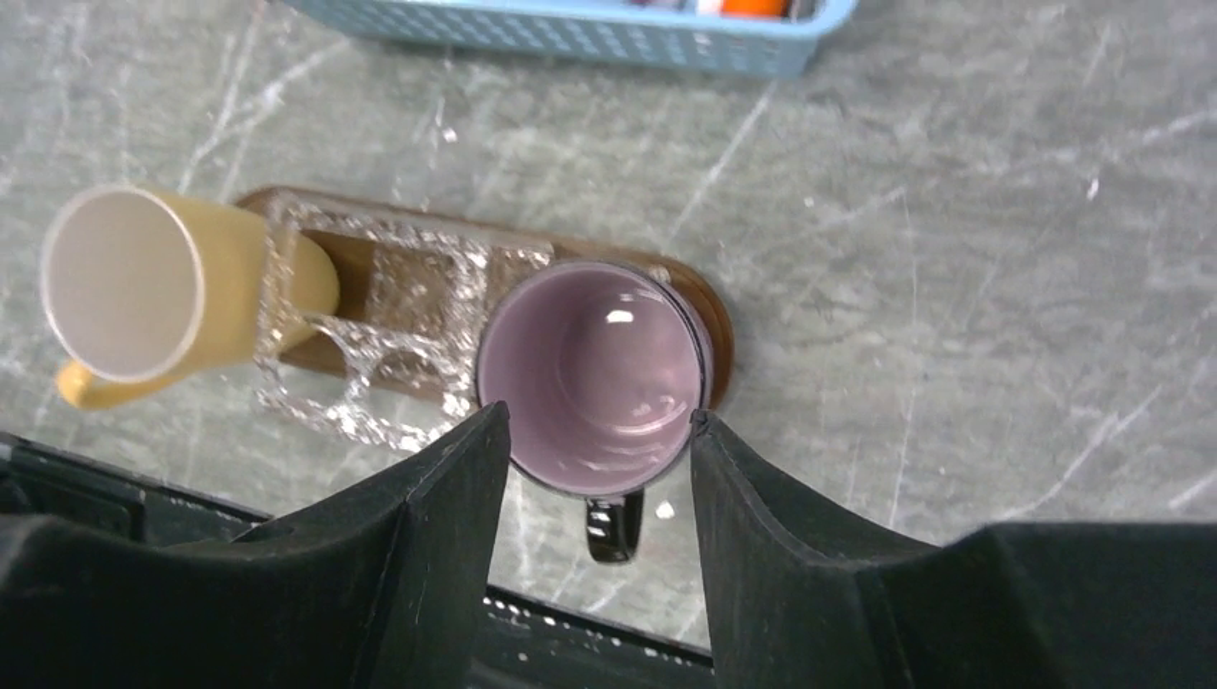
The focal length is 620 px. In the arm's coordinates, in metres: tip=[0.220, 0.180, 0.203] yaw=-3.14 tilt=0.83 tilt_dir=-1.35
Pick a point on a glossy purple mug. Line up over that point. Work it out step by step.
Glossy purple mug: at (593, 352)
Going straight down, the gripper lands at: (684, 361)
Error right in the picture ≈ -0.046 m
Error up in the picture ≈ 0.003 m
Picture right, in the arm's axes = (cos(yaw), sin(yaw)) = (cos(-3.14), sin(-3.14)) = (-1.000, -0.002)
Picture up, in the arm's axes = (-sin(yaw), cos(yaw)) = (0.002, -1.000)
Move = error right × picture right + error up × picture up = -0.046 × (-1.000, -0.002) + 0.003 × (0.002, -1.000) = (0.046, -0.003) m
New position = tip + move = (0.220, 0.180) + (0.046, -0.003) = (0.266, 0.177) m
Length of the move = √(0.046² + (-0.003)²) = 0.046 m
Lined up before moving (within 0.02 m)? 0.046 ≥ 0.02, so no
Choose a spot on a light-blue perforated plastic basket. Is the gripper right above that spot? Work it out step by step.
Light-blue perforated plastic basket: at (593, 29)
Going straight down, the gripper lands at: (684, 361)
Error right in the picture ≈ -0.038 m
Error up in the picture ≈ 0.147 m
Picture right, in the arm's axes = (cos(yaw), sin(yaw)) = (cos(-3.14), sin(-3.14)) = (-1.000, -0.002)
Picture up, in the arm's axes = (-sin(yaw), cos(yaw)) = (0.002, -1.000)
Move = error right × picture right + error up × picture up = -0.038 × (-1.000, -0.002) + 0.147 × (0.002, -1.000) = (0.038, -0.147) m
New position = tip + move = (0.220, 0.180) + (0.038, -0.147) = (0.258, 0.033) m
Length of the move = √(0.038² + (-0.147)²) = 0.152 m
Lined up (within 0.02 m)? 0.152 ≥ 0.02, so no
